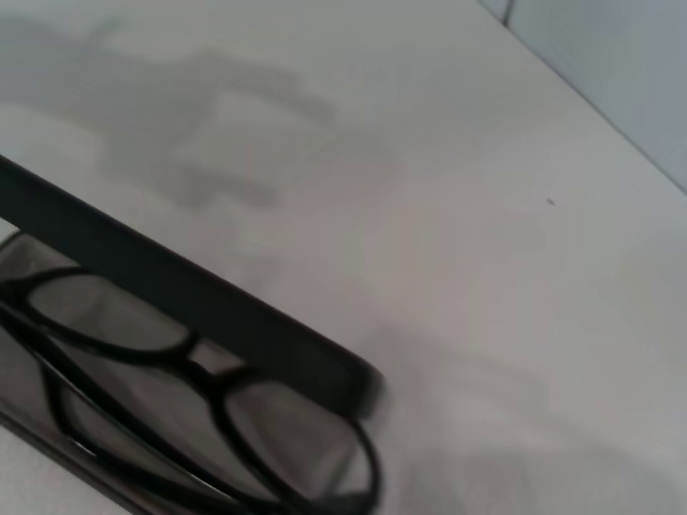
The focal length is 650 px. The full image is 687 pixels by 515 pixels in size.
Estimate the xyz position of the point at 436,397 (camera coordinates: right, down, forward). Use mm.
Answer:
(36, 59, 277)

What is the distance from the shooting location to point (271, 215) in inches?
12.58

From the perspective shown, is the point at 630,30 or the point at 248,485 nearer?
the point at 248,485

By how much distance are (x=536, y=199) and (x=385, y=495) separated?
7.15 inches

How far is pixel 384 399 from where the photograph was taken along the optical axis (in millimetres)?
273

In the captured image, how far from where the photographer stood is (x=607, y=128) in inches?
15.52

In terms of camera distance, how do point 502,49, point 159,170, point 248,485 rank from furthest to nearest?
point 502,49
point 159,170
point 248,485

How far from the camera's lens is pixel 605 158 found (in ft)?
1.243

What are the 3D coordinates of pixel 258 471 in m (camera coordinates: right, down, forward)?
(-0.035, 0.081, 0.249)

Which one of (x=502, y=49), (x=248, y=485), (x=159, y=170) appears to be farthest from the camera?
(x=502, y=49)

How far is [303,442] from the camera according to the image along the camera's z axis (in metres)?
0.258

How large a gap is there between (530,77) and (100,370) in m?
0.304

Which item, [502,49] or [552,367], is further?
[502,49]

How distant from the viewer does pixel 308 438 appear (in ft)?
0.851

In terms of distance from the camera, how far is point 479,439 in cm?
26.9

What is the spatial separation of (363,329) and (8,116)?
0.694ft

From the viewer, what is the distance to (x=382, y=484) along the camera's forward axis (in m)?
0.253

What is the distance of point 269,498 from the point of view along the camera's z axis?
0.801 ft

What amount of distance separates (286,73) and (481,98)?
0.386 feet

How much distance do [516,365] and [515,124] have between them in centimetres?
15.8

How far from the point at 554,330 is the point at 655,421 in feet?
0.184

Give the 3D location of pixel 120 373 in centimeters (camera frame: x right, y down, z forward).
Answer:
(-9.2, 4.6, 26.3)
